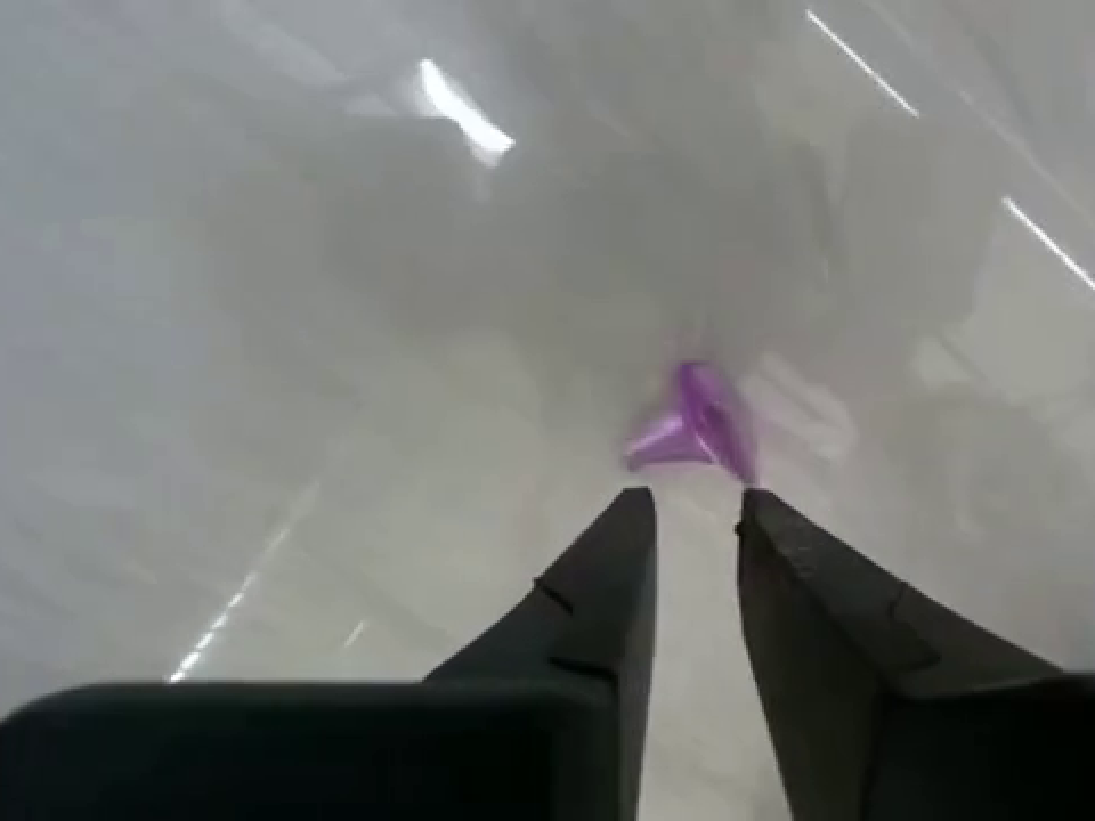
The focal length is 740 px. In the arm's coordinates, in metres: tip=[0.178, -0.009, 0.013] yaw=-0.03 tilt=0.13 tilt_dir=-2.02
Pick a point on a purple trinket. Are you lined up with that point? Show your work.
Purple trinket: pixel (690, 427)
Where the gripper would land: (711, 454)
Gap right in the picture ≈ -0.004 m
Gap up in the picture ≈ 0.005 m
Picture right, in the arm's axes = (cos(yaw), sin(yaw)) = (cos(-0.03), sin(-0.03)) = (1.000, -0.030)
Picture up, in the arm's axes = (-sin(yaw), cos(yaw)) = (0.030, 1.000)
Move = gap right * picture right + gap up * picture up = -0.004 * (1.000, -0.030) + 0.005 * (0.030, 1.000) = (-0.004, 0.005) m
New position = tip + move = (0.178, -0.009) + (-0.004, 0.005) = (0.174, -0.004) m
Distance to move = sqrt((-0.004)^2 + 0.005^2) = 0.006 m
Lined up (within 0.02 m)? 0.006 < 0.02, so yes
